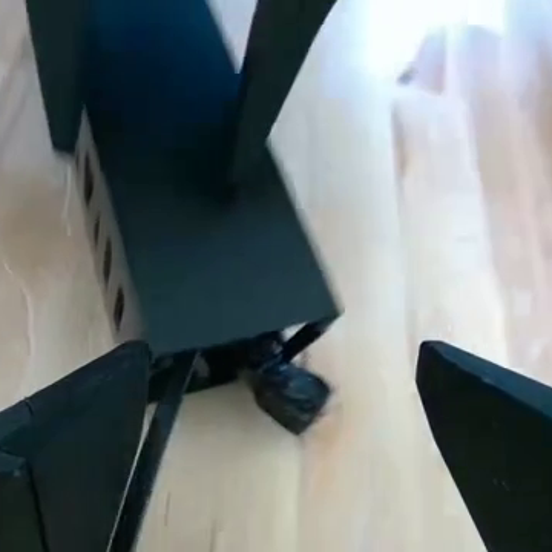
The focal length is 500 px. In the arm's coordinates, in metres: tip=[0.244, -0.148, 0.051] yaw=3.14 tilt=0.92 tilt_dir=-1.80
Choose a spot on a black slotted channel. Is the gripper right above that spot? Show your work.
Black slotted channel: pixel (177, 200)
Going straight down, the gripper lands at: (208, 431)
Gap right in the image ~ -0.022 m
Gap up in the image ~ 0.052 m
Image right, in the arm's axes = (cos(yaw), sin(yaw)) = (cos(3.14), sin(3.14)) = (-1.000, 0.002)
Image up, in the arm's axes = (-sin(yaw), cos(yaw)) = (-0.002, -1.000)
Move = gap right * image right + gap up * image up = -0.022 * (-1.000, 0.002) + 0.052 * (-0.002, -1.000) = (0.022, -0.052) m
Goal = tip + move = (0.244, -0.148) + (0.022, -0.052) = (0.266, -0.200) m
Distance to move = sqrt(0.022**2 + (-0.052)**2) = 0.056 m
Lined up (within 0.02 m)? 0.056 >= 0.02, so no
